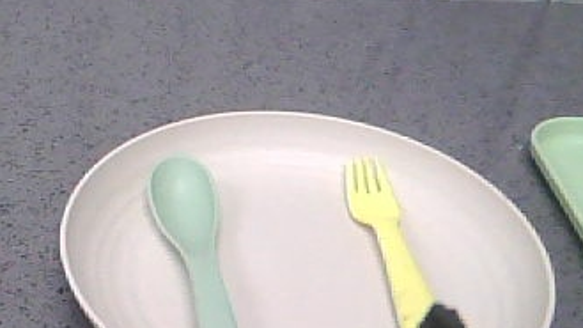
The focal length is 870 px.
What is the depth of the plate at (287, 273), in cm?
38.6
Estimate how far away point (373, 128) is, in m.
0.482
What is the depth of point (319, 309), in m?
0.405
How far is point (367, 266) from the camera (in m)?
0.429
